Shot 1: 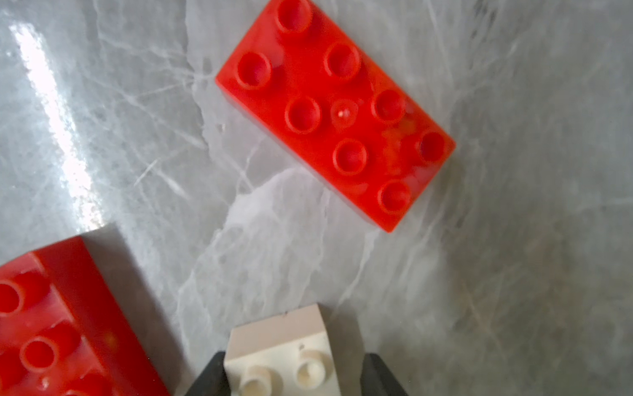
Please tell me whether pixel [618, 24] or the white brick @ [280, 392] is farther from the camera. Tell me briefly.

Pixel [618, 24], it's more distant.

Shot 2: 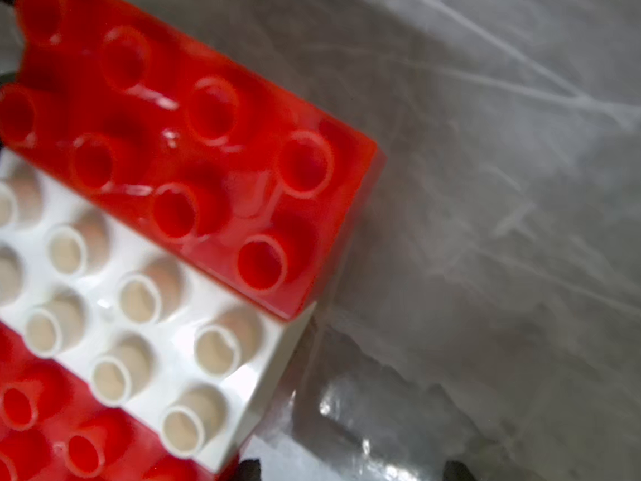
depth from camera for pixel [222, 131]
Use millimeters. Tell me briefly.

Approximately 63 millimeters.

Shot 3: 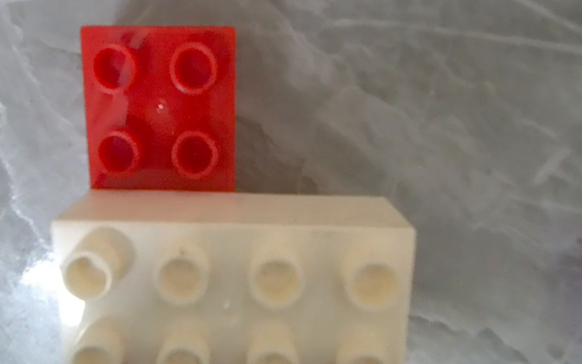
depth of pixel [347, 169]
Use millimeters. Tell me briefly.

114 millimeters or so.

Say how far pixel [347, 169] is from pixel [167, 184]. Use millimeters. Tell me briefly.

About 48 millimeters, straight-line.

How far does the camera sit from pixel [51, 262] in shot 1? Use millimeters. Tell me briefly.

The depth is 74 millimeters.

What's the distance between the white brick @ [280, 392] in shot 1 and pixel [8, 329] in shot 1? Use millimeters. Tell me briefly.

It comes to 77 millimeters.

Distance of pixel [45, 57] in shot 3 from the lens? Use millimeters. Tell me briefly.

It's about 100 millimeters away.

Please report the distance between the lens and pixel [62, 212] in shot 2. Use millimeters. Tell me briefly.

75 millimeters, roughly.

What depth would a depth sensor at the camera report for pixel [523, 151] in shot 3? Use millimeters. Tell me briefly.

It's about 118 millimeters away.

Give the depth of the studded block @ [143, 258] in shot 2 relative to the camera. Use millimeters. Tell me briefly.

It's roughly 71 millimeters from the lens.

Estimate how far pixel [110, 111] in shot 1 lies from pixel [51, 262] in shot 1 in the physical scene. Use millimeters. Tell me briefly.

I'd say 45 millimeters.

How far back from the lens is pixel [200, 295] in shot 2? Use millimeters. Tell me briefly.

The depth is 69 millimeters.

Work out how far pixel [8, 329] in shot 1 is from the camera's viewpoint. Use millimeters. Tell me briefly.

It's 70 millimeters away.

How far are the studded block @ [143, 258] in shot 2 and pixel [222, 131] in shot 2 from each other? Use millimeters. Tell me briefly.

Best guess: 27 millimeters.

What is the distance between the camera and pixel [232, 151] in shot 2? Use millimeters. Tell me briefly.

I'd estimate 64 millimeters.

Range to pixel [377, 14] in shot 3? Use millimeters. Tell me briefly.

Pixel [377, 14] in shot 3 sits about 106 millimeters away.

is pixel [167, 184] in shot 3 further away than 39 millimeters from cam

Yes.

